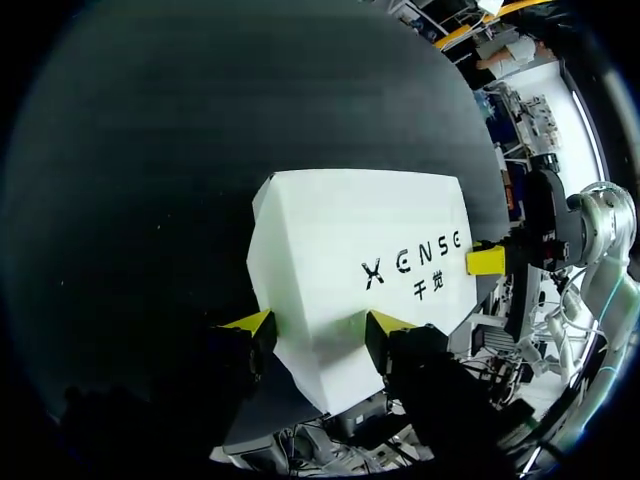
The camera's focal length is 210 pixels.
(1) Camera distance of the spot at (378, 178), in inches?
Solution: 5.0
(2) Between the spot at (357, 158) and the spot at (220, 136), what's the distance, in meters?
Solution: 0.110
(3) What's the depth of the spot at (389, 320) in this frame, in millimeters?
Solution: 95
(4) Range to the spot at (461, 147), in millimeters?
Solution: 286
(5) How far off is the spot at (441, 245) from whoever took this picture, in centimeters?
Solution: 16.2
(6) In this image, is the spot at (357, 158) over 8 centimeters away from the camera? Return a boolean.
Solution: true
